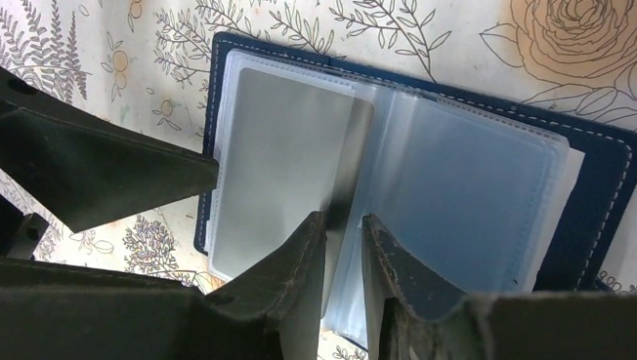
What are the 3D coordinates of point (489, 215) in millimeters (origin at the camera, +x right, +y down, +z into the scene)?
(53, 11, 128)

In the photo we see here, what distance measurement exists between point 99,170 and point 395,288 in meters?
0.14

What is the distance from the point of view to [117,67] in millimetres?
228

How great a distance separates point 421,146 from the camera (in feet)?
0.45

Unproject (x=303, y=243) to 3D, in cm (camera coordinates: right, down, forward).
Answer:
(-0.4, 1.7, 11.2)

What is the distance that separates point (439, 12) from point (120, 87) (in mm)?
174

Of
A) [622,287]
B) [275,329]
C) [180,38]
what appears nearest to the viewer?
[275,329]

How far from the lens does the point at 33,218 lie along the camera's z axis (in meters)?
0.19

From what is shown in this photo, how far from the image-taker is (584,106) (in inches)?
4.42

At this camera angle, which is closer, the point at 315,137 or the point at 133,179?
the point at 315,137

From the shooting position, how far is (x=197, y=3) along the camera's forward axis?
0.19 metres

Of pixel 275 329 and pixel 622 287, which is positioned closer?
pixel 275 329

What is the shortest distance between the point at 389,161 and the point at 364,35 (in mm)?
45

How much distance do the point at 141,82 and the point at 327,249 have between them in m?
0.13

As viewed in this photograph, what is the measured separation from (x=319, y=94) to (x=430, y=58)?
0.04m

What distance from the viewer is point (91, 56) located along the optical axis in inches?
9.43

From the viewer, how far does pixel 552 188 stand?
0.12 meters

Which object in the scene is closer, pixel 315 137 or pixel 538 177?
pixel 538 177

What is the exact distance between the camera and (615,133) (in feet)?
0.36

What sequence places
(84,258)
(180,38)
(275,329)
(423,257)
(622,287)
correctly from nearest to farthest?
(275,329)
(622,287)
(423,257)
(180,38)
(84,258)

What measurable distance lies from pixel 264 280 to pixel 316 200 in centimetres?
7.4

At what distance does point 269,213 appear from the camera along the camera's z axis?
173 millimetres

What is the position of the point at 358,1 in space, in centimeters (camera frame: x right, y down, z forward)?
(1.4, -6.3, 14.5)
